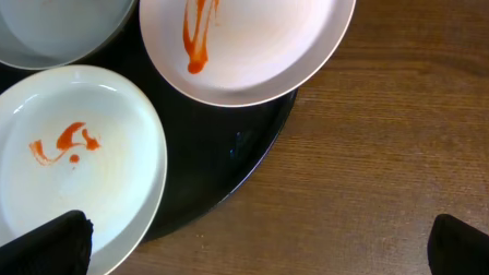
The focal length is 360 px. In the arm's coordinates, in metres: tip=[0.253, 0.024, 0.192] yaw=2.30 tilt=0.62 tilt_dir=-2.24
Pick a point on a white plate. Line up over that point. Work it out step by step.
White plate: at (10, 193)
Spot straight below the gripper: (288, 188)
Offset right in the image ≈ -0.239 m
Offset up in the image ≈ -0.008 m
Image right, in the arm's axes = (cos(yaw), sin(yaw)) = (cos(2.30), sin(2.30)) = (-0.666, 0.746)
Image up, in the arm's axes = (-sin(yaw), cos(yaw)) = (-0.746, -0.666)
Move = offset right · image right + offset up · image up = -0.239 · (-0.666, 0.746) + (-0.008) · (-0.746, -0.666) = (0.165, -0.173) m
New position = tip + move = (0.253, 0.024) + (0.165, -0.173) = (0.418, -0.149) m
Distance to move = √(0.165² + (-0.173)²) = 0.239 m
Lined up before moving (within 0.02 m)? 0.239 ≥ 0.02, so no
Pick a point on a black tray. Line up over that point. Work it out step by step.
Black tray: at (221, 139)
Spot straight below the gripper: (288, 188)
Offset right in the image ≈ -0.058 m
Offset up in the image ≈ 0.041 m
Image right, in the arm's axes = (cos(yaw), sin(yaw)) = (cos(2.30), sin(2.30)) = (-0.666, 0.746)
Image up, in the arm's axes = (-sin(yaw), cos(yaw)) = (-0.746, -0.666)
Move = offset right · image right + offset up · image up = -0.058 · (-0.666, 0.746) + 0.041 · (-0.746, -0.666) = (0.008, -0.071) m
New position = tip + move = (0.253, 0.024) + (0.008, -0.071) = (0.261, -0.047) m
Distance to move = √(0.008² + (-0.071)²) = 0.071 m
Lined up before moving (within 0.02 m)? 0.071 ≥ 0.02, so no
